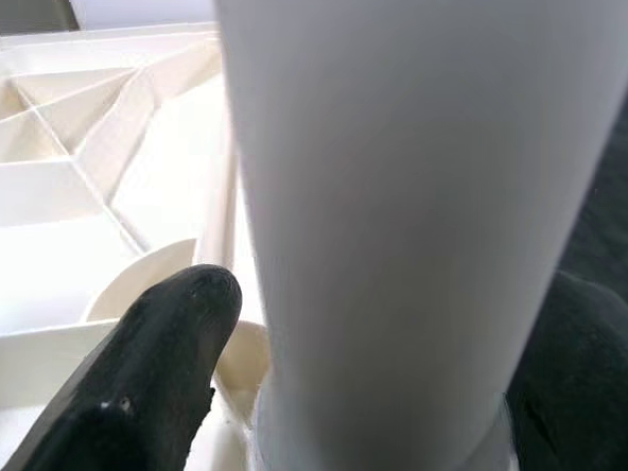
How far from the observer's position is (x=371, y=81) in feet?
0.129

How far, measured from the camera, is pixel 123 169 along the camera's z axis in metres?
0.254

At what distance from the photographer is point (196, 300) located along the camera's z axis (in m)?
0.078

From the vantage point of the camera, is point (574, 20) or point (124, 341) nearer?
point (574, 20)

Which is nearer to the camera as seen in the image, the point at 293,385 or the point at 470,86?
the point at 470,86

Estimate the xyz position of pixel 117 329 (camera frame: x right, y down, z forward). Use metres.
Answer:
(-0.031, 0.015, 0.068)

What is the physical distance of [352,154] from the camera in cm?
4.2

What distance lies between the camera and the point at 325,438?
0.060 metres

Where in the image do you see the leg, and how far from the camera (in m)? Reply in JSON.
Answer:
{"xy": [410, 196], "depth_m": 0.043}

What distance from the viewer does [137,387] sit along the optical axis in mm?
58

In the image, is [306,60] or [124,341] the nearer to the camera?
[306,60]

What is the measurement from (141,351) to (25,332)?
0.080 m

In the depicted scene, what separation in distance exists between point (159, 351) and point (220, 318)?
2.5 centimetres

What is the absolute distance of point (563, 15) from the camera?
0.038 metres

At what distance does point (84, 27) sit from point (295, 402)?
0.506 metres

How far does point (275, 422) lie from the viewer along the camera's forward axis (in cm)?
7.0

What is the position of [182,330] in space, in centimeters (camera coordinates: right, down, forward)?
(-2.1, 1.5, 7.0)
